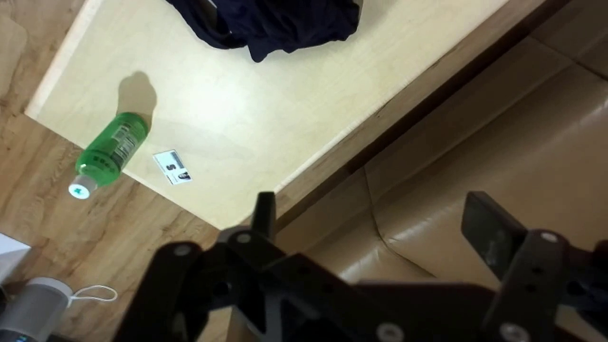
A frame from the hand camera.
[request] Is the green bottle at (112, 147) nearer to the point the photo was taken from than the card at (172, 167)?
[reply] yes
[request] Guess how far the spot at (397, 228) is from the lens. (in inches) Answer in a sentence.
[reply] The camera sees the spot at (397, 228) at a depth of 36.1 in.
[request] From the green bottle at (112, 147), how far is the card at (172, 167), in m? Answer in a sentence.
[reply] The Euclidean distance from the green bottle at (112, 147) to the card at (172, 167) measures 0.183 m.
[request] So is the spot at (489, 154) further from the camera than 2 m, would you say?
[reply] no
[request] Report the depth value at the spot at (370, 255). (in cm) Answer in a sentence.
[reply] The spot at (370, 255) is at a depth of 96.5 cm.
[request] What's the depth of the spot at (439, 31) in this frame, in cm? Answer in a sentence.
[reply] Seen from the camera, the spot at (439, 31) lies at a depth of 59.8 cm.
